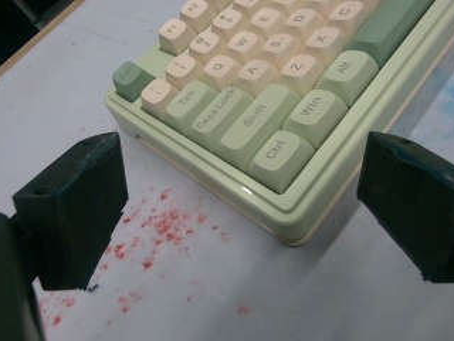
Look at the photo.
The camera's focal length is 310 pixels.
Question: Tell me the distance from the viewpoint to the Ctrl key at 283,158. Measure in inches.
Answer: That's 4.5 inches.

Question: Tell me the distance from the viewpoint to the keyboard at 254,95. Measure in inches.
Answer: That's 5.6 inches.

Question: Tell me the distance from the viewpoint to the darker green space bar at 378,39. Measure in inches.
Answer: That's 5.0 inches.

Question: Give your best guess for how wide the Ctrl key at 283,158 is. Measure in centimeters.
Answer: I'd put it at 1.7 centimeters.

